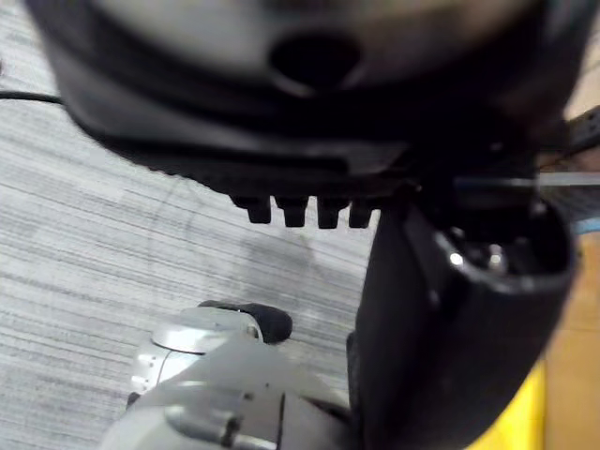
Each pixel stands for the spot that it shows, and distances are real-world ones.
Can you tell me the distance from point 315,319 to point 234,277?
182mm

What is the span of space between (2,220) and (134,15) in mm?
659

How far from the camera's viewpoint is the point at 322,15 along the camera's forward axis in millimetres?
39

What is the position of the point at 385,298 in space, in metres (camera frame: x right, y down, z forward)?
(0.017, 0.013, 0.064)

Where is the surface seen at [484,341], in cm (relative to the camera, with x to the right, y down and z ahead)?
(2.9, 1.7, 4.8)

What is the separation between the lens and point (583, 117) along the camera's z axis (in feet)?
1.559

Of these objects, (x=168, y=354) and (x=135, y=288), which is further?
(x=135, y=288)

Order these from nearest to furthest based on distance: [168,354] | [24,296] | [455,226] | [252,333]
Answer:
1. [455,226]
2. [168,354]
3. [252,333]
4. [24,296]

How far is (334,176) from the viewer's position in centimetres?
6.5

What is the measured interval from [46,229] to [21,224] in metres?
0.040

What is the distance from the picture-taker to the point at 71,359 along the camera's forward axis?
0.471 metres

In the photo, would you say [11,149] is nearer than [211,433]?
No

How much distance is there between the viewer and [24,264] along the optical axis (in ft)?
1.535

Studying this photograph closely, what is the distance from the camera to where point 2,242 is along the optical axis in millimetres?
462

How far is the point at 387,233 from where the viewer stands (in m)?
0.065

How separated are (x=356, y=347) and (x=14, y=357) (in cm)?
64.0

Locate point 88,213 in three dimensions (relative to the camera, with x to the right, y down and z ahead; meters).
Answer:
(-0.404, -0.052, 0.502)

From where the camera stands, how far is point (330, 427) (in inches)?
4.04

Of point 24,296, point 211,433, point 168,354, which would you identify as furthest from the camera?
point 24,296

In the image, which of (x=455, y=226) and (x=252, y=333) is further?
(x=252, y=333)

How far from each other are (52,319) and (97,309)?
69mm

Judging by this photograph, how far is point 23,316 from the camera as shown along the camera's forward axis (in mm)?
459

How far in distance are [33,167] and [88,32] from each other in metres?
0.650
